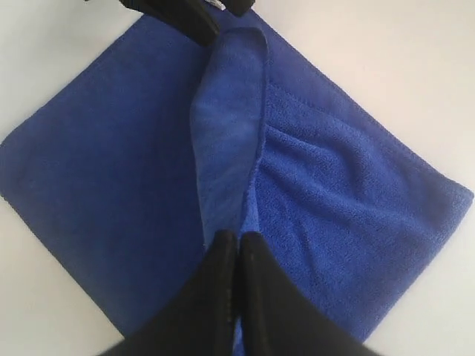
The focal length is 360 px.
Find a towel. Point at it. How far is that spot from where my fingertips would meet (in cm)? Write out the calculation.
Where the fingertips would meet: pixel (235, 259), depth ≈ 12.0 cm
Towel: pixel (97, 170), depth ≈ 33.2 cm
Forward = object depth - fingertip depth = 33.2 - 12.0 = 21.2 cm
Right of the fingertips ≈ -12.5 cm
Down from the fingertips ≈ -2.4 cm
Total distance = √(forward² + right² + down²) = √(21.2² + (-12.5)² + (-2.4)²) = 24.7 cm
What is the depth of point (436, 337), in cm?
29.5
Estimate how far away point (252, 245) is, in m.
0.104
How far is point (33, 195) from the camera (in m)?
0.331
